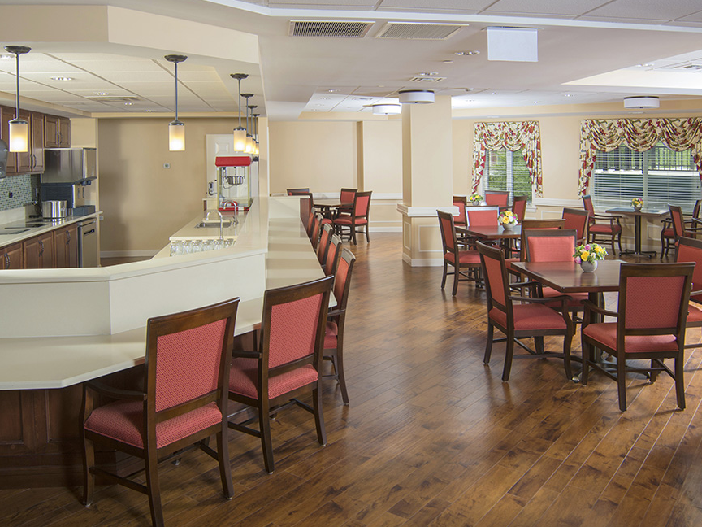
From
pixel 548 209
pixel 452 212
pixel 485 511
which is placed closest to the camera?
pixel 485 511

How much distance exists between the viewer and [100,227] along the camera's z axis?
10.3 meters

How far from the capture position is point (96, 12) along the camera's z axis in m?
3.39

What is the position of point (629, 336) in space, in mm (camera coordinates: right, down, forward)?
(1687, 441, 3700)

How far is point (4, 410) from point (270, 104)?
715 cm

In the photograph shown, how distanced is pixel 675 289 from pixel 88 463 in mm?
3306

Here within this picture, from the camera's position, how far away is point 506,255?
24.7 feet

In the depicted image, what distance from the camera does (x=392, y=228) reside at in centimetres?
1385

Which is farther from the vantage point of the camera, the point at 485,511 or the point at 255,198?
the point at 255,198

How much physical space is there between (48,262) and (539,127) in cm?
879

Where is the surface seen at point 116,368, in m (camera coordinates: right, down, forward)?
(-0.98, 0.44, 2.58)

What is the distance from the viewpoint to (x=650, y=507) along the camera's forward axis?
2620 mm

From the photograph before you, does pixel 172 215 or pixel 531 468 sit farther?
pixel 172 215

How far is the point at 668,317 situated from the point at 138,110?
773 cm

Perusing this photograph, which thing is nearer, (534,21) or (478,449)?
(478,449)

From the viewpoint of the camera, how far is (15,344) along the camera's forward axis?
2904 mm

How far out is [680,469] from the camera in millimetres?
2944

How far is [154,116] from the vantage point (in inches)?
393

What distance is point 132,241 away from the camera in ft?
34.2

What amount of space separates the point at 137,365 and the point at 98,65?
3037 mm

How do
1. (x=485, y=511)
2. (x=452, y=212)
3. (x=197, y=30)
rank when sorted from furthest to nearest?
(x=452, y=212)
(x=197, y=30)
(x=485, y=511)

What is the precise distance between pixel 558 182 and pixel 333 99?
188 inches

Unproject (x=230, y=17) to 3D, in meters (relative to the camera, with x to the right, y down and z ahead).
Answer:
(-0.73, -1.49, 3.74)
